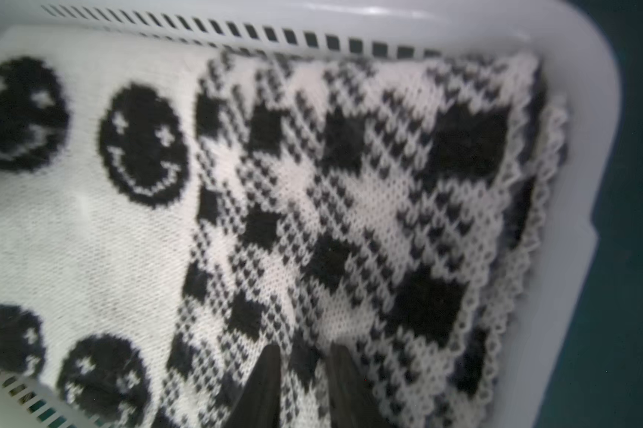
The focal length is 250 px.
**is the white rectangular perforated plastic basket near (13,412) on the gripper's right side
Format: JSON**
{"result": false}

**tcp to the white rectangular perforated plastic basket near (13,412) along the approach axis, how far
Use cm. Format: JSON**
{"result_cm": 2.8}

